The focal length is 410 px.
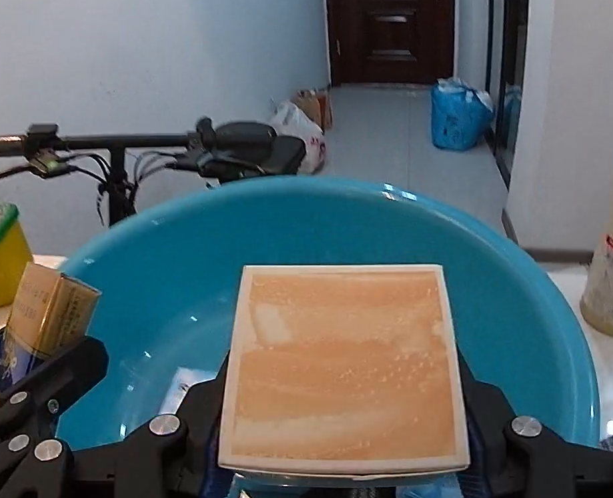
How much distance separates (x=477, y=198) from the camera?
1914 mm

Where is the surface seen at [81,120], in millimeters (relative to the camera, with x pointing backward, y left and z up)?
(-911, 588, 326)

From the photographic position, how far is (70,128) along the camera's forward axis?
2.874 ft

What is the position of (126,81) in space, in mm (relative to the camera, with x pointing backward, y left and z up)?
(-1057, 540, 489)

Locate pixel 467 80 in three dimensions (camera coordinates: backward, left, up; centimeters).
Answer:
(-298.4, -130.8, 139.3)

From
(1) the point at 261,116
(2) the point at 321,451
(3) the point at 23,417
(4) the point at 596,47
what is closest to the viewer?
(2) the point at 321,451

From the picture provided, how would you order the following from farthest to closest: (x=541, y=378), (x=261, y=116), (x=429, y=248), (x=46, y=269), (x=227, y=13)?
(x=261, y=116) > (x=227, y=13) > (x=429, y=248) > (x=541, y=378) > (x=46, y=269)

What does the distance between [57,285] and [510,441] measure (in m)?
0.156

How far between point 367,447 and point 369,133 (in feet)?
9.247

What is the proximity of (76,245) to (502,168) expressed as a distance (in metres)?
2.092

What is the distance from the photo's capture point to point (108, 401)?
0.262 metres

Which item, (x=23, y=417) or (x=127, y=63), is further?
(x=127, y=63)

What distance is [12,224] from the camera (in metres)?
0.386

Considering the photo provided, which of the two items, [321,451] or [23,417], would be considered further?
[23,417]

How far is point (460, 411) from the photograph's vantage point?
7.7cm

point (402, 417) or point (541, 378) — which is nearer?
point (402, 417)

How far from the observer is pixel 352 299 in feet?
0.315

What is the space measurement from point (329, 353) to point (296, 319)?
1.1cm

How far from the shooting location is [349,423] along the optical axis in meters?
0.079

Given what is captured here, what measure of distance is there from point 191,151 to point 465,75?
10.259 feet

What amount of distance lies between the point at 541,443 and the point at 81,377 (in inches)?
5.88

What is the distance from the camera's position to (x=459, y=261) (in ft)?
0.853

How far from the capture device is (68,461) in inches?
2.56
